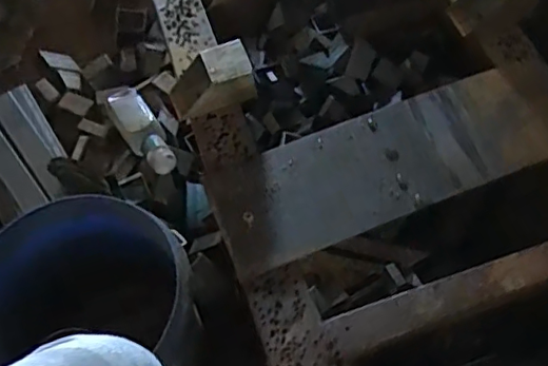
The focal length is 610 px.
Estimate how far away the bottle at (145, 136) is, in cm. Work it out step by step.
Opposite edges: (113, 90), (169, 174)
Actual size ≈ 17.0 cm
Apparent size = √((169 - 113)² + (174 - 90)²) = 101 px
Distance from the camera = focal length × actual size / apparent size = 610 × 17.0 / 101 = 102.7 cm
